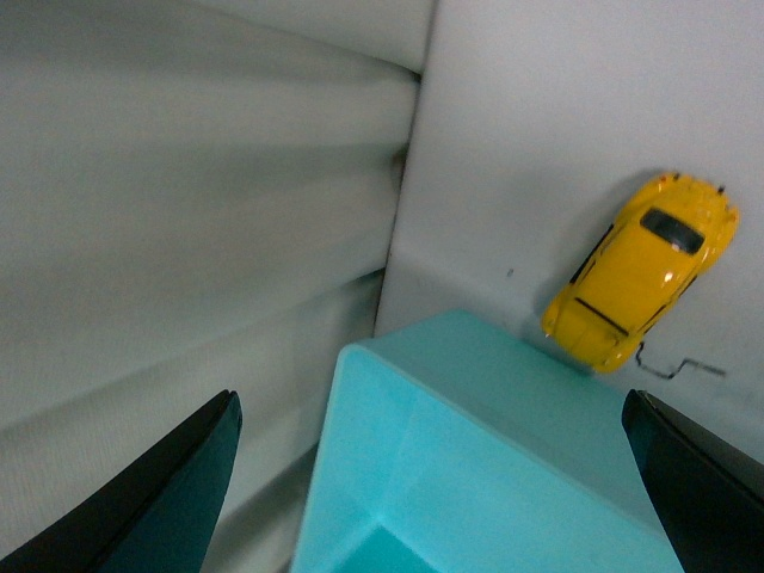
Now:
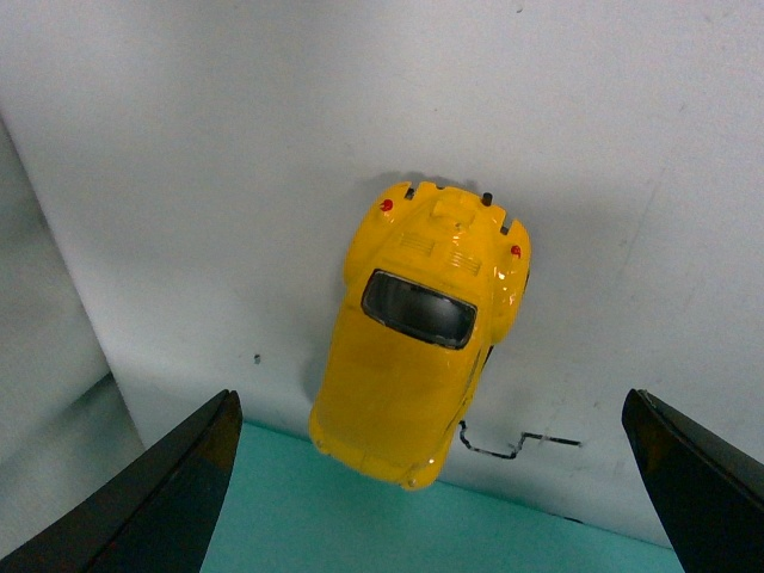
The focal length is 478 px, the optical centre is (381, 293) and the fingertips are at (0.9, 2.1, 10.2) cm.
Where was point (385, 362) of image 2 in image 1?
[643, 252]
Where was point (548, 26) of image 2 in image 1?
out of view
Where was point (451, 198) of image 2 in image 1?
[702, 184]
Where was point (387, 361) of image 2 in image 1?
[645, 252]
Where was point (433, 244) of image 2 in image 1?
[688, 201]
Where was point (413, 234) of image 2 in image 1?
[677, 195]
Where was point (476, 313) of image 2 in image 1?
[704, 241]
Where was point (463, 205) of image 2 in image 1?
[707, 189]
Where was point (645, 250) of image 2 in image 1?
out of view
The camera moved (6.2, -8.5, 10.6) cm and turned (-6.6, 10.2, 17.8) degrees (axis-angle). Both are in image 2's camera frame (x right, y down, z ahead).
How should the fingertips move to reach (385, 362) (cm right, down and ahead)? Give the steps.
In image 1: (643, 252)
Lens distortion: small
With the camera's turn undone = (643, 252) rotated by (6.6, -10.2, -17.8) degrees = (516, 139)
Shift in y = 139 − 362 = -223 px
Pixels from centre = 139 − 293 = -154 px
Depth = (focal length × move down − pixels from centre × move ahead) ÷ shift = (478 × (-8.5) − (-154) × 10.6) ÷ (-223) = (-4063 − (-1632.4)) ÷ (-223) = -2430.6 ÷ (-223) = 10.9 cm
Right of the camera = (x − centre x) × depth ÷ focal length = (385 − 381) × 10.9 ÷ 478 = 0.1 cm
Down from the camera = (y − centre y) × depth ÷ focal length = (362 − 293) × 10.9 ÷ 478 = 1.6 cm
From the fingertips = (right, down, depth) − fingertips = (0.1, 1.6, 10.9) − (0.9, 2.1, 10.2) = (-0.8, -0.5, 0.7) cm
Is that point where the fingertips would close? maybe
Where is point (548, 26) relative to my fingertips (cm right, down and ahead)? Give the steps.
In image 1: out of view, so can't triangulate
Depth ≈ 10.2 cm
Right of the camera = (x − centre x) × depth ÷ focal length = (548 − 381) × 10.2 ÷ 478 = 3.6 cm
Down from the camera = (y − centre y) × depth ÷ focal length = (26 − 293) × 10.2 ÷ 478 = -5.7 cm
From the fingertips = (right, down, depth) − fingertips = (3.6, -5.7, 10.2) − (0.9, 2.1, 10.2) = (2.7, -7.8, 0.0) cm
Is that point where the fingertips would close? no
